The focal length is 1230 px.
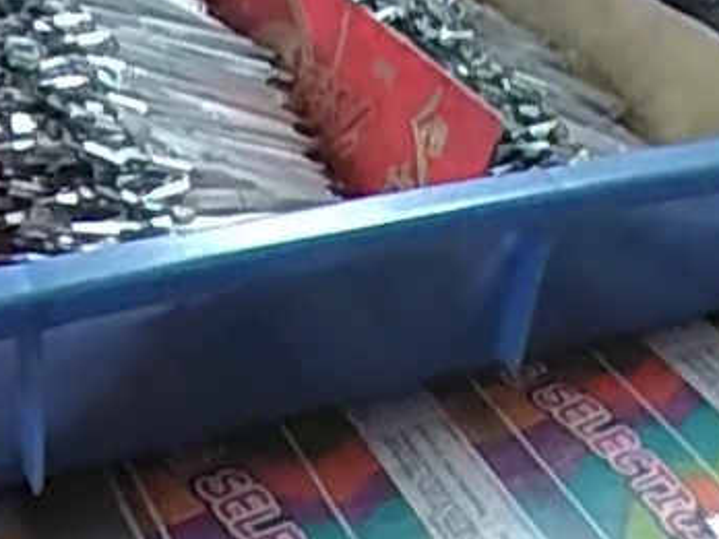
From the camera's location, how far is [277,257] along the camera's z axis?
0.311 metres

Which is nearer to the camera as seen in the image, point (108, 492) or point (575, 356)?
point (108, 492)

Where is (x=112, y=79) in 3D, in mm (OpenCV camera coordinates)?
(-74, -57, 364)

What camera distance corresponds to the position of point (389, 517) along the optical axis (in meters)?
0.340

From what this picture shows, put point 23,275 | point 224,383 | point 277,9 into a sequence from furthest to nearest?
point 277,9 > point 224,383 > point 23,275

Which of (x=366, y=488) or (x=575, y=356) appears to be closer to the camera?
(x=366, y=488)

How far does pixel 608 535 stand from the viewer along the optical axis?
342 mm

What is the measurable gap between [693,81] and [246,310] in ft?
0.622

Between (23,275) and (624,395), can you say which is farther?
(624,395)

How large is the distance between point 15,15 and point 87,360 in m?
0.152

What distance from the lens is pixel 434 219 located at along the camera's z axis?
1.084 ft

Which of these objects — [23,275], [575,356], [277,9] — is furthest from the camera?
[277,9]

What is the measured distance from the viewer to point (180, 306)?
30.8 centimetres

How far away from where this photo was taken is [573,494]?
35.5 centimetres

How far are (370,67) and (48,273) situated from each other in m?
0.156

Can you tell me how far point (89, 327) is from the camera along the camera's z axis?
294 mm

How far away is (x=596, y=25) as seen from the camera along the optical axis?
0.473 meters

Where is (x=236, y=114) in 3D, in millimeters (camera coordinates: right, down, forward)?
(-41, -52, 406)

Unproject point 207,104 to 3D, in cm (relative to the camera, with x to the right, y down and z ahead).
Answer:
(-4.9, -5.4, 39.8)

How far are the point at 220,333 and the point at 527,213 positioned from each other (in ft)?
0.302

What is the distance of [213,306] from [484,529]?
0.097m

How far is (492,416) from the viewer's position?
37.8cm

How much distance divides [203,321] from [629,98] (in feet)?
0.691
